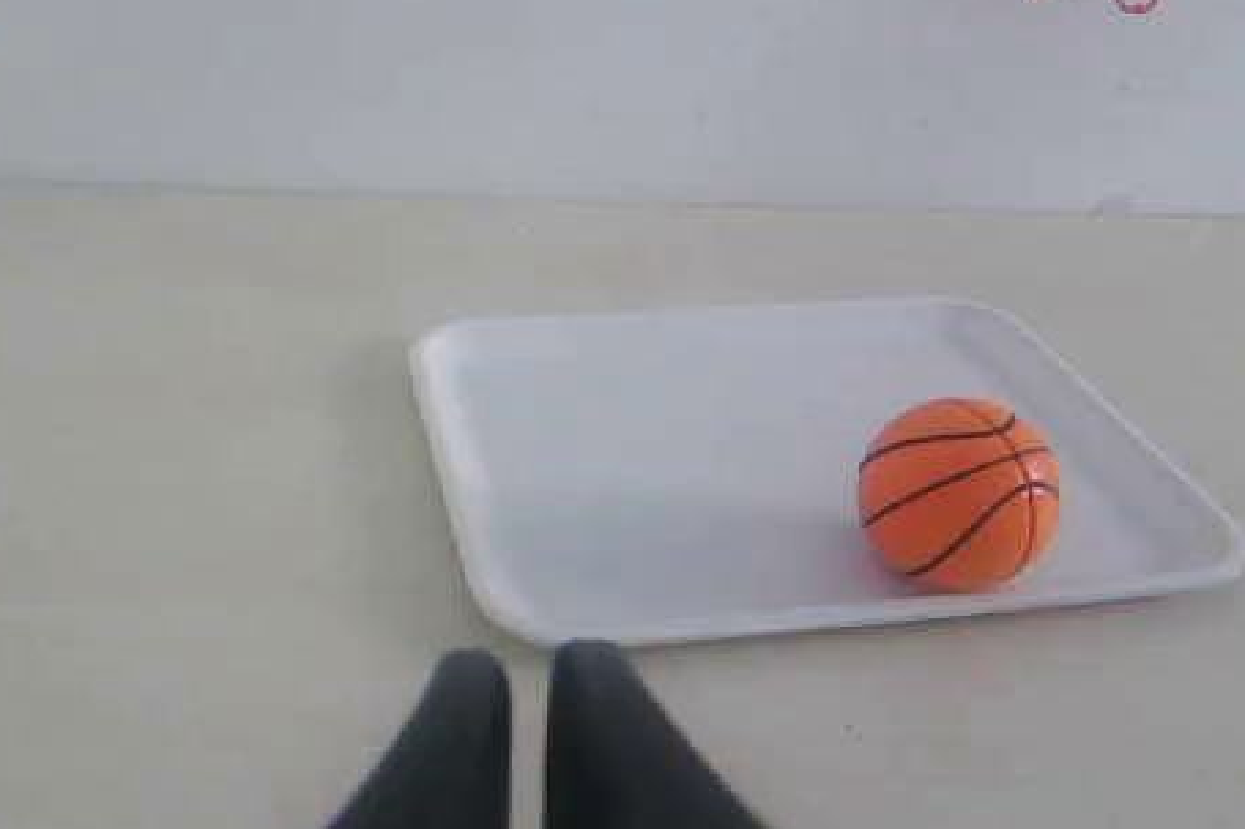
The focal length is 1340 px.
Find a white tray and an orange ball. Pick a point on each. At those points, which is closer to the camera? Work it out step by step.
White tray: pixel (671, 455), depth ~ 48.7 cm
Orange ball: pixel (959, 493), depth ~ 40.6 cm
Depths: 40.6 < 48.7
Answer: orange ball
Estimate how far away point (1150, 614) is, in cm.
43.0
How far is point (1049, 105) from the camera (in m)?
0.66
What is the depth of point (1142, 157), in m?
0.68
